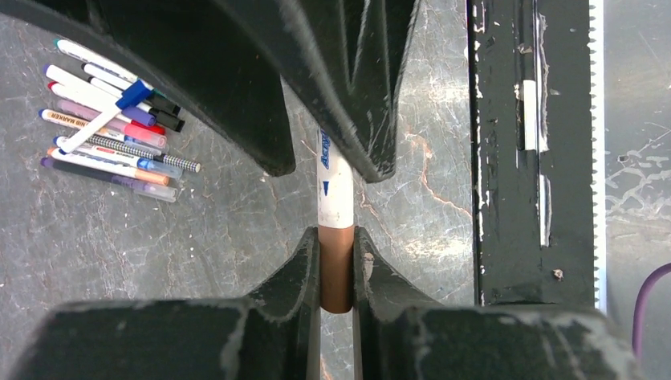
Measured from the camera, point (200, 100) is 116 mm away.
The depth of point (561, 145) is 341 mm.
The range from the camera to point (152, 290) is 365 mm.
